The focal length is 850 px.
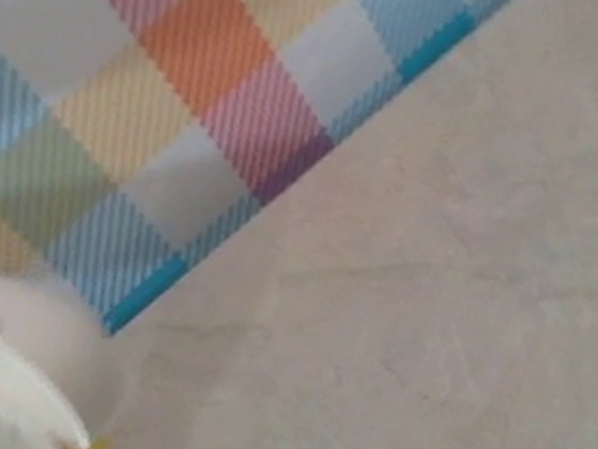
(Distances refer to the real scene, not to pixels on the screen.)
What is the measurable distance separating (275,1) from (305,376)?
0.329 meters

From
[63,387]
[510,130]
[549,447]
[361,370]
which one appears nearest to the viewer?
[63,387]

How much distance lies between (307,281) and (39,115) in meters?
0.248

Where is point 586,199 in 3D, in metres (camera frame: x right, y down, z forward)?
(0.179, -0.015, 0.536)

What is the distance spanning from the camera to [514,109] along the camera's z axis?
0.636m

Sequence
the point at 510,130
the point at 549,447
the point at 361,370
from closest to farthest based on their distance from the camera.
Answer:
the point at 549,447, the point at 361,370, the point at 510,130

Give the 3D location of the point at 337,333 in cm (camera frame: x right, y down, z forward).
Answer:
(2.6, 7.3, 56.6)

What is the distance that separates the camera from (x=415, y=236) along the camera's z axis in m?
0.593

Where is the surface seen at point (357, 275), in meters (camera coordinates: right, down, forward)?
(0.041, 0.036, 0.596)

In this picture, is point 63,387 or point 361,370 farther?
point 361,370

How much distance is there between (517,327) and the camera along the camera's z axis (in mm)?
492

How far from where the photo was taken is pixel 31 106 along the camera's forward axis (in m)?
0.658

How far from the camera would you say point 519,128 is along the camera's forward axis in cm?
61.8

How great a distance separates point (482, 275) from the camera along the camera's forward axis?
535 millimetres

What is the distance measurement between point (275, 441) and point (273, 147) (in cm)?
31.7

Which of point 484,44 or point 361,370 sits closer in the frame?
point 361,370

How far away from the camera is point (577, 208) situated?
534 millimetres

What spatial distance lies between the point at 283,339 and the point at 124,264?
21.7cm

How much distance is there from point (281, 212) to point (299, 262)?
70mm

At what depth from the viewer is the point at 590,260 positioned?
50.0cm

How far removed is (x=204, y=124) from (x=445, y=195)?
0.230 meters

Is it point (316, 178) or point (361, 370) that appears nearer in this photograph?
point (361, 370)

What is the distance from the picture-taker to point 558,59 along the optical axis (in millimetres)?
652
